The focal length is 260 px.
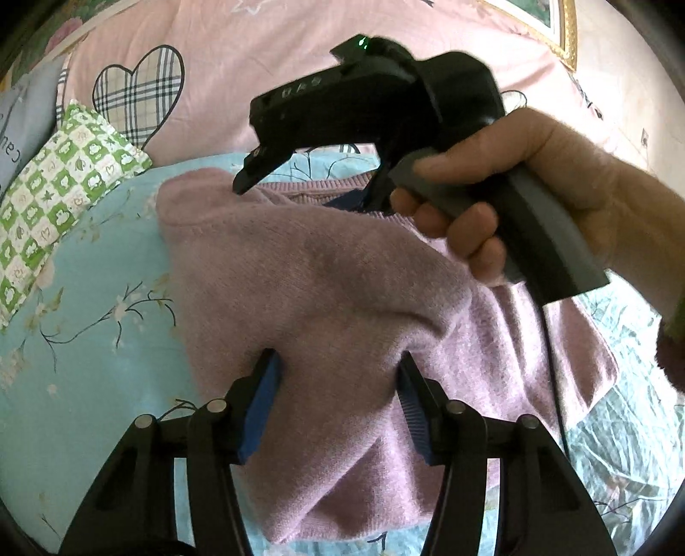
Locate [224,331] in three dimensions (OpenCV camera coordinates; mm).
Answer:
(-61, 24, 134)

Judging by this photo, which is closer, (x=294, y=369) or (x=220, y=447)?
(x=220, y=447)

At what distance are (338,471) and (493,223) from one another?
0.403 ft

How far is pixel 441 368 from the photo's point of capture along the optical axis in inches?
5.45

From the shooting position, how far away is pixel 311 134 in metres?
0.14

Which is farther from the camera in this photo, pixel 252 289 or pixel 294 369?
pixel 252 289

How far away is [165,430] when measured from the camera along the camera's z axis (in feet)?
0.21

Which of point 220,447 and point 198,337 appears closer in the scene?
point 220,447

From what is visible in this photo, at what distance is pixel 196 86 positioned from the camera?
25.9cm

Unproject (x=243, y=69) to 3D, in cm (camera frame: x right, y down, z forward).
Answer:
(-13.1, -30.3, 25.6)

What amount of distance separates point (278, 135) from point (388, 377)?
140 mm

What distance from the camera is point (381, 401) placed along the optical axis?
109mm

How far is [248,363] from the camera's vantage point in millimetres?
122

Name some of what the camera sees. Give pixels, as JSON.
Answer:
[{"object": "green-and-white checked cushion", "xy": [55, 188]}, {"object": "fuzzy mauve-pink sweater", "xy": [325, 291]}, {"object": "light blue floral bedspread", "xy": [85, 309]}]

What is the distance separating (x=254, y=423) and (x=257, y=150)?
152 mm

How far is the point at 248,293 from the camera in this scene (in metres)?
0.14

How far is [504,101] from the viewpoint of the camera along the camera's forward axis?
1.063 feet

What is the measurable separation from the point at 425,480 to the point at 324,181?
11.97 inches
